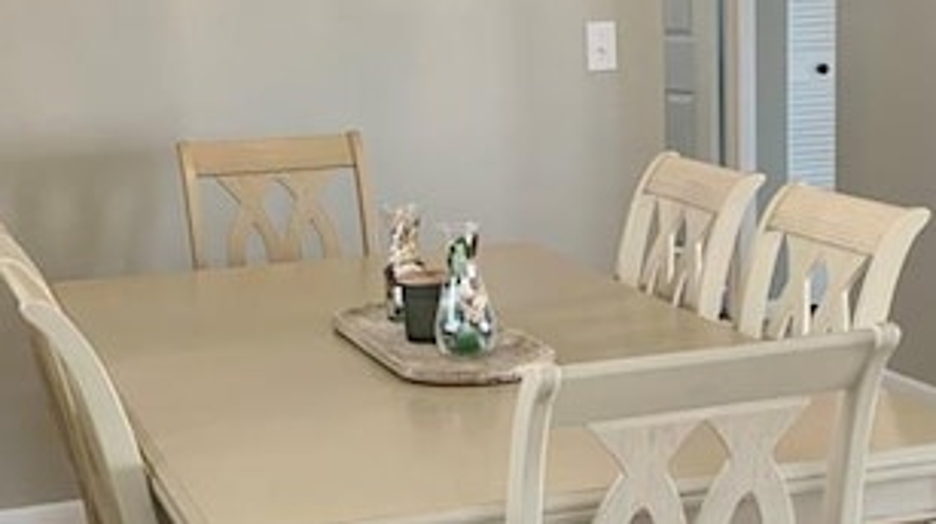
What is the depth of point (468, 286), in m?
2.787
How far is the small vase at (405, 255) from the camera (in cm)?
309.2
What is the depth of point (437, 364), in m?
2.785
